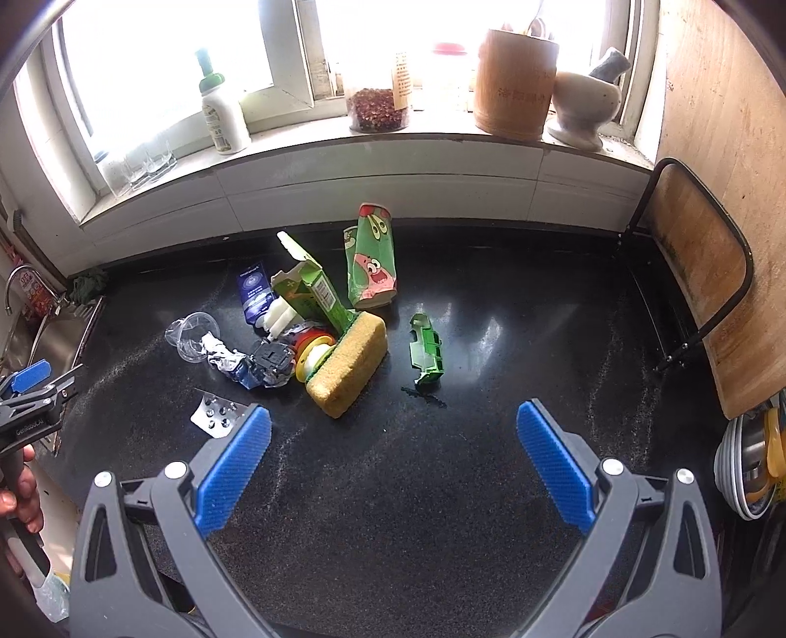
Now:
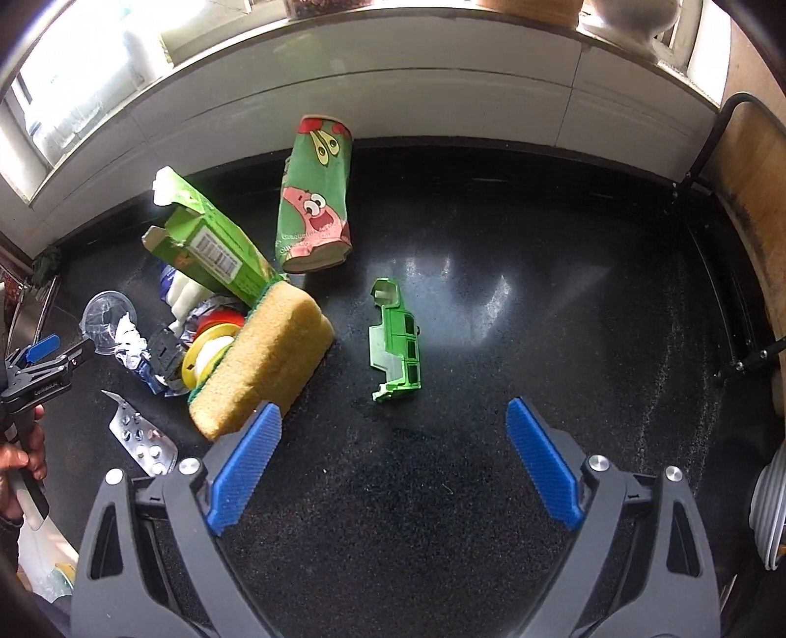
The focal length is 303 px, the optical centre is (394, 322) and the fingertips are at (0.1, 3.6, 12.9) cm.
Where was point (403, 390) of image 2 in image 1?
[435, 373]
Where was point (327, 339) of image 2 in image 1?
[385, 349]
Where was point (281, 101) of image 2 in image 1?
[342, 188]
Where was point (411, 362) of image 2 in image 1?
[438, 359]
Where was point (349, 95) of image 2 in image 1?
[389, 189]
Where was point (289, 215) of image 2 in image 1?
[359, 272]
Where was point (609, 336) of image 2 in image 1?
[571, 346]
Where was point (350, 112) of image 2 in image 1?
[389, 200]
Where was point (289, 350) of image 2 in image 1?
[369, 350]
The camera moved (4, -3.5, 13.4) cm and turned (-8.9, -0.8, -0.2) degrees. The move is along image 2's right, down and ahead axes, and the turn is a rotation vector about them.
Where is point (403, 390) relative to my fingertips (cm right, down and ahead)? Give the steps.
Same point in image 1: (435, 373)
Lens distortion: small
Without the rotation = (435, 373) rotated by (8.9, 0.8, 0.2) degrees = (439, 326)
Shift in y = 326 - 390 = -64 px
Pixels from centre = 326 - 322 = 4 px
Depth = (focal length * move down - pixels from centre * move ahead) / shift = (303 * (-3.5) - 4 * 13.4) / (-64) = (-1060.5 - 53.6) / (-64) = -1114.1 / (-64) = 17.4 cm
Right of the camera = (x - centre x) * depth / focal length = (403 - 394) * 17.4 / 303 = 0.5 cm
Down from the camera = (y - centre y) * depth / focal length = (390 - 322) * 17.4 / 303 = 3.9 cm
From the fingertips = (right, down, depth) - fingertips = (0.5, 3.9, 17.4) - (0.1, 3.6, 12.9) = (0.4, 0.3, 4.5) cm
If I closed now, would that point be between the fingertips? no
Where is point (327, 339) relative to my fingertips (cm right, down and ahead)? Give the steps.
Same point in image 1: (385, 349)
Lens distortion: small
Without the rotation = (385, 349) rotated by (8.9, 0.8, 0.2) degrees = (389, 302)
Shift in x = 389 - 327 = 62 px
Pixels from centre = 389 - 394 = -5 px
Depth = (focal length * move right - pixels from centre * move ahead) / shift = (303 * 4 - (-5) * 13.4) / 62 = (1212 - (-67)) / 62 = 1279 / 62 = 20.6 cm
Right of the camera = (x - centre x) * depth / focal length = (327 - 394) * 20.6 / 303 = -4.6 cm
Down from the camera = (y - centre y) * depth / focal length = (339 - 322) * 20.6 / 303 = 1.2 cm
From the fingertips = (right, down, depth) - fingertips = (-4.6, 1.2, 20.6) - (0.1, 3.6, 12.9) = (-4.7, -2.4, 7.7) cm
If I closed now, would that point be between the fingertips? no
